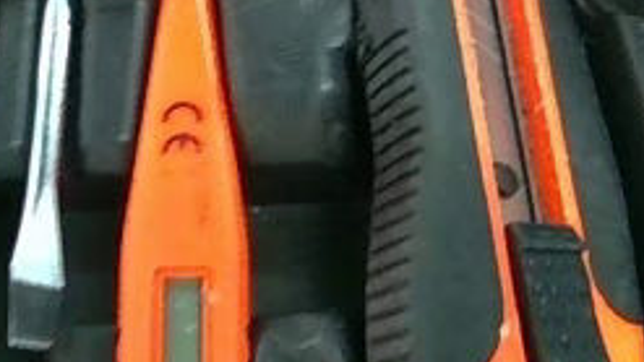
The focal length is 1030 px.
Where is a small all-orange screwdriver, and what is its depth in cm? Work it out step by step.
Position in the image: (183, 266)
Opposite edges: (119, 294), (252, 298)
Size in pixels = sqrt((252 - 119)^2 + (298 - 294)^2) = 133 px
Physical size: about 1.7 cm
Depth = focal length * physical size / size in pixels = 1030 * 1.7 / 133 = 13.2 cm
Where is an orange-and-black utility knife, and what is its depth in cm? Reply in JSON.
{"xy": [473, 136], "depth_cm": 12.9}
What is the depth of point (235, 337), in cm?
12.7
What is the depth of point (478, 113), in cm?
13.2
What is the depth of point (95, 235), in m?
0.142
